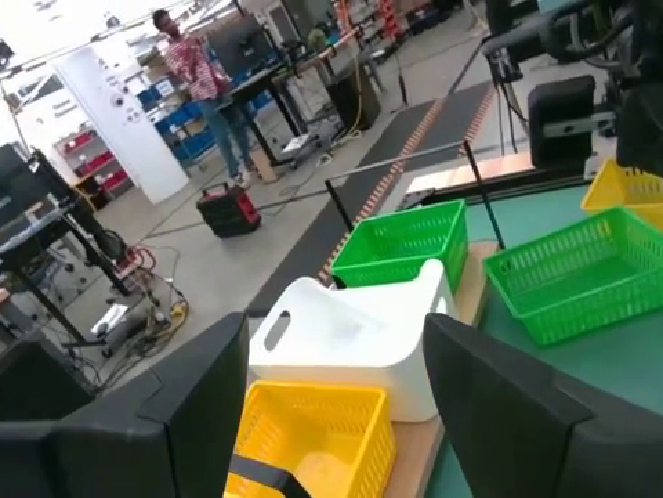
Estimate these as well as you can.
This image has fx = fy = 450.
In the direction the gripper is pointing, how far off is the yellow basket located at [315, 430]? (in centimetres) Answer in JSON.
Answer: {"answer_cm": 27}
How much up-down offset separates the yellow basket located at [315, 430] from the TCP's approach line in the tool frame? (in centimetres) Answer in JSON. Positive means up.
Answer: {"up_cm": -27}
